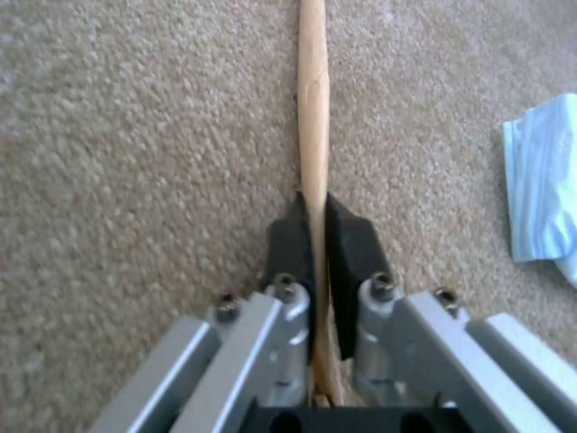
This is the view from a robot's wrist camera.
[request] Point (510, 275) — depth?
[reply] 6.6 inches.
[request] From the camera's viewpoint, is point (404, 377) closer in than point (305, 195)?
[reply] Yes.
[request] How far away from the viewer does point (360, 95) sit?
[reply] 7.1 inches.
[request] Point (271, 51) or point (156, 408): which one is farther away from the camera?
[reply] Point (271, 51).
